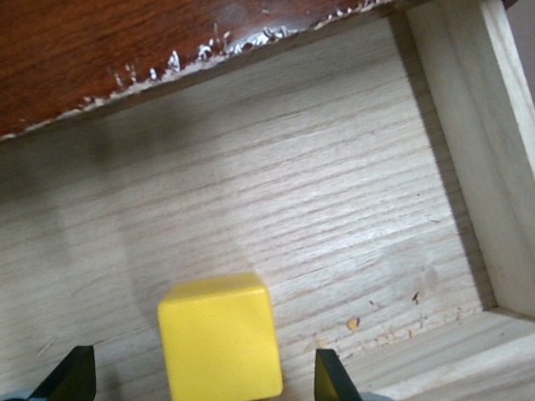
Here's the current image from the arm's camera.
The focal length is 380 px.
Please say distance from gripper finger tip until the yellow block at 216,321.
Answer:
About 1.7 centimetres.
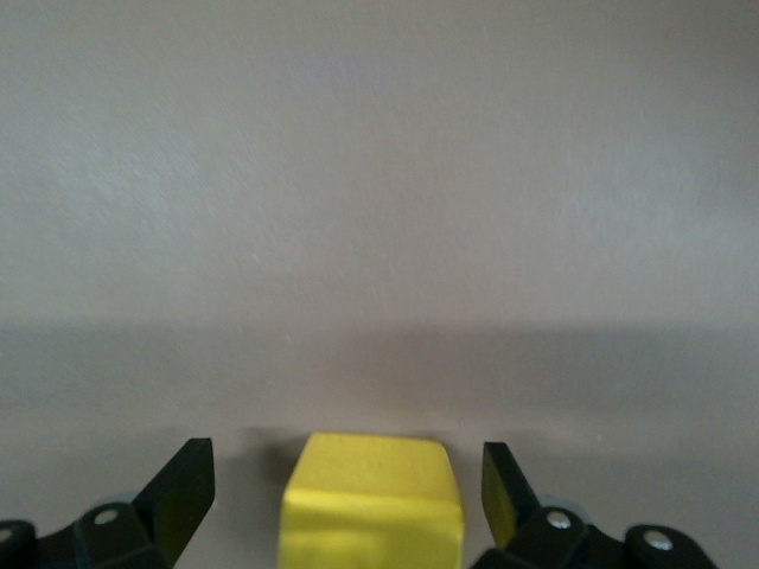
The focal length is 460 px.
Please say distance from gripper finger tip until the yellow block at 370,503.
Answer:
About 4.2 centimetres.
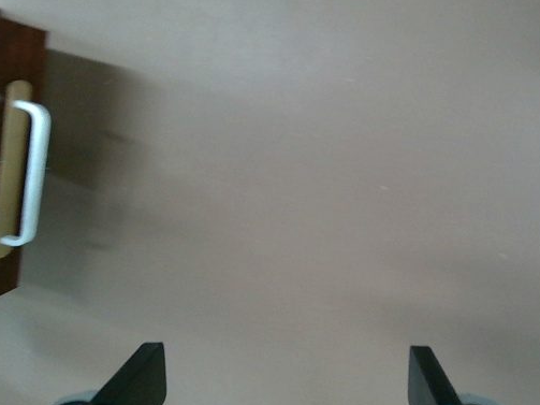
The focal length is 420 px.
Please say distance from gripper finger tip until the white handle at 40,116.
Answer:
About 43.1 centimetres.
